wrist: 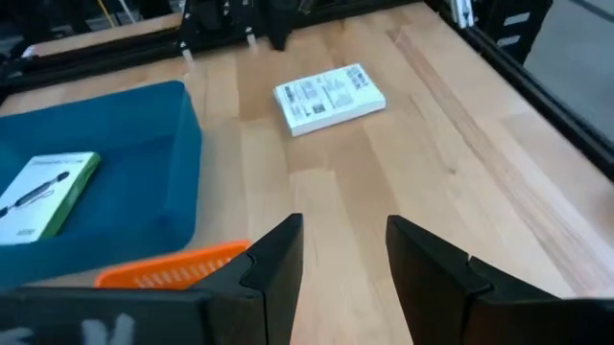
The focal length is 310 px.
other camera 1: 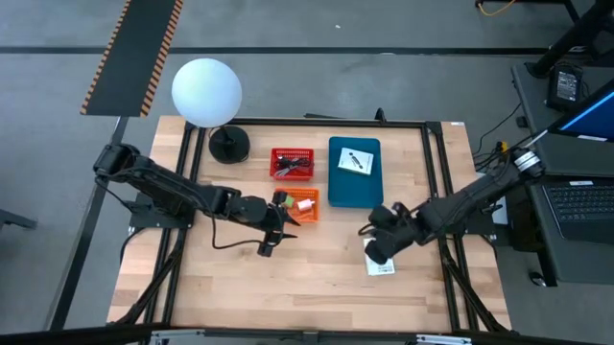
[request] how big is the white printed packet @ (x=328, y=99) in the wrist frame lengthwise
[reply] ~11.6 cm.
